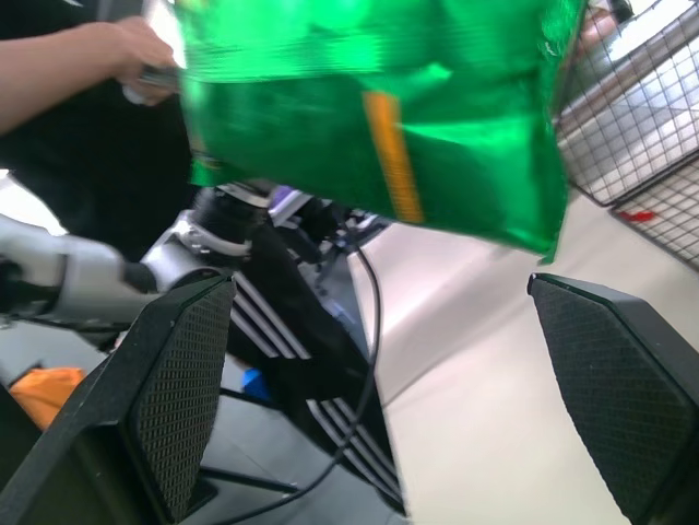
Which is closer to the camera if you compare the surface at (144, 347) and the surface at (63, 293)? Answer in a sentence. The surface at (144, 347) is the nearer one.
camera to the surface at (72, 62) distance pls
Roughly is fine. Tell me briefly. Close to 47 cm.
So which is further, the surface at (600, 226) or the surface at (628, 394)? Tell me briefly. the surface at (600, 226)
